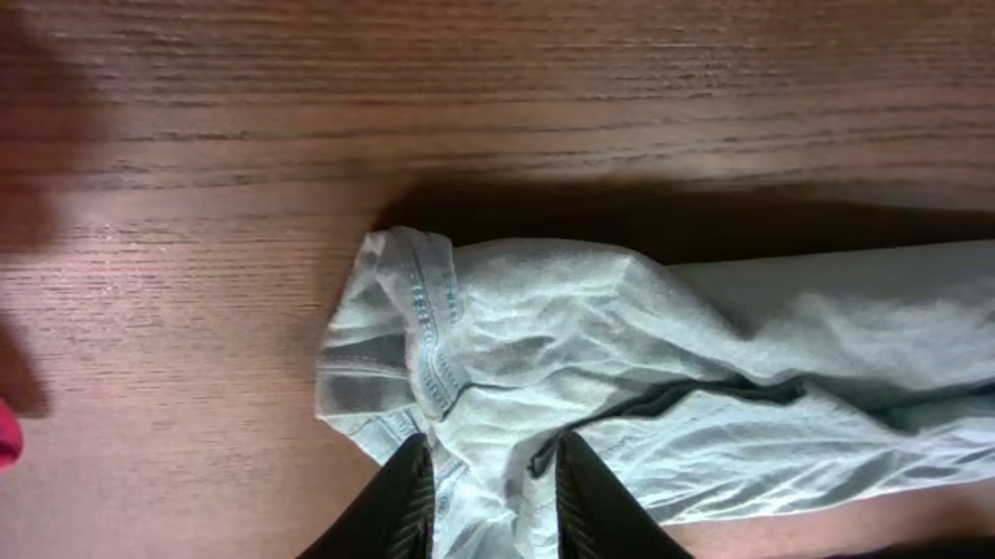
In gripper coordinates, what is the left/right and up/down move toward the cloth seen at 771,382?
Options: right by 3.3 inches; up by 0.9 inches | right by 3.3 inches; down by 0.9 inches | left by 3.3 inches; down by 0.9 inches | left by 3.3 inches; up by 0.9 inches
right by 3.3 inches; down by 0.9 inches

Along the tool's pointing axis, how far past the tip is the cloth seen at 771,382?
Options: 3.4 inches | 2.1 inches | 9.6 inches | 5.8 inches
2.1 inches

